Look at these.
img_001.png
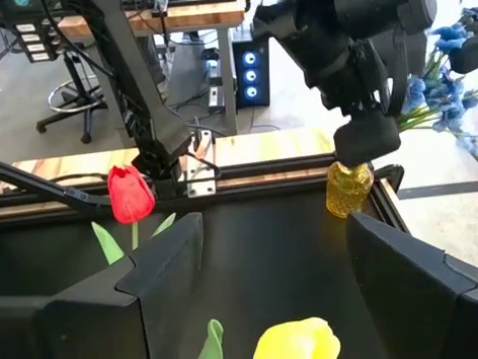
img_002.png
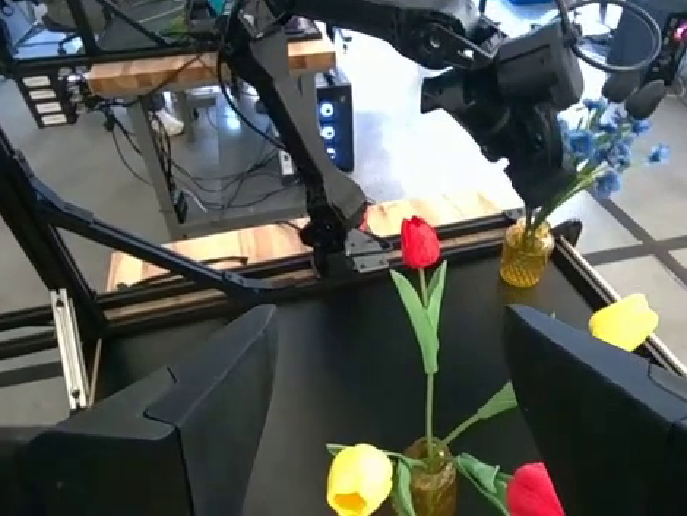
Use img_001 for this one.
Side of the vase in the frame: right.
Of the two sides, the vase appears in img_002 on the right.
